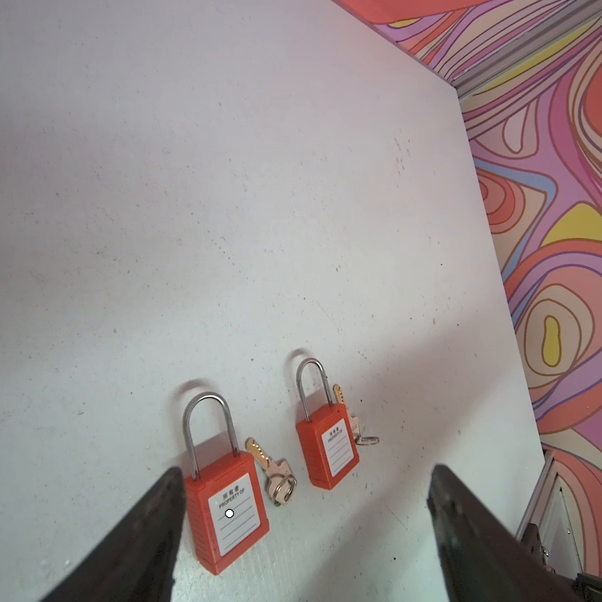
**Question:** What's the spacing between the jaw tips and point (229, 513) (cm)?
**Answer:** 12.1cm

